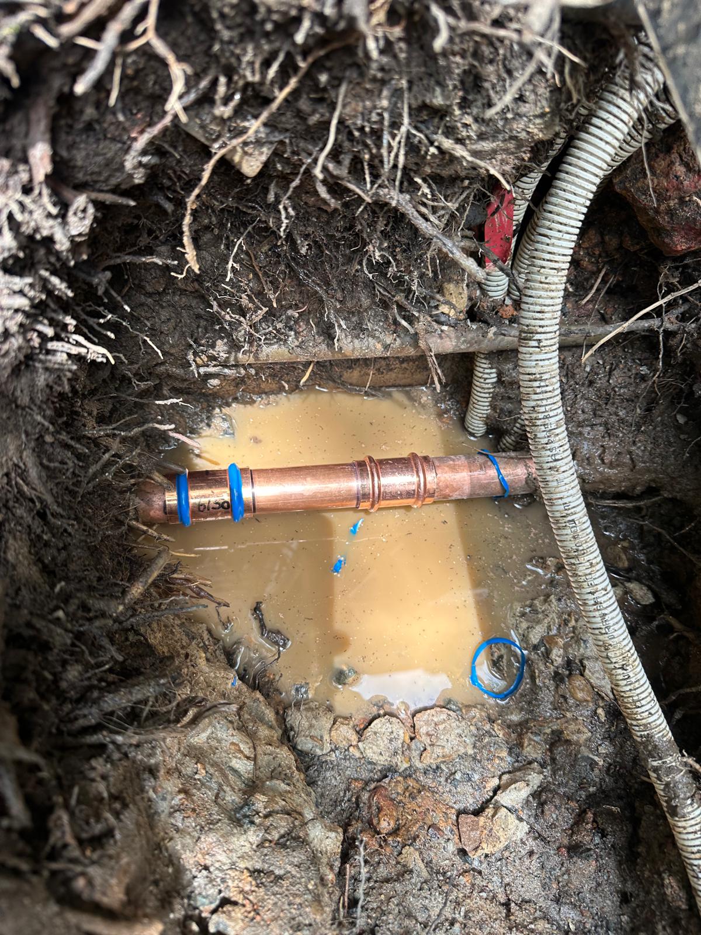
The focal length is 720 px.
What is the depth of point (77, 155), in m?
0.312
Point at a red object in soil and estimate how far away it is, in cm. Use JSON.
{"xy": [499, 225], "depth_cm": 42.7}
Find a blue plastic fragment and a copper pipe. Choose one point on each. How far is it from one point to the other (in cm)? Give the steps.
Blue plastic fragment: at (518, 674), depth ≈ 49.3 cm
Copper pipe: at (341, 486), depth ≈ 48.3 cm
Offset in the image plane ≈ 17.6 cm
Depth offset = 49.3 - 48.3 = 1.0 cm
Distance = sqrt(offset in the image plane^2 + depth offset^2) = sqrt(17.6^2 + 1.0^2) = 17.6 cm
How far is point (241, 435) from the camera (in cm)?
53.5
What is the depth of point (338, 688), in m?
0.482
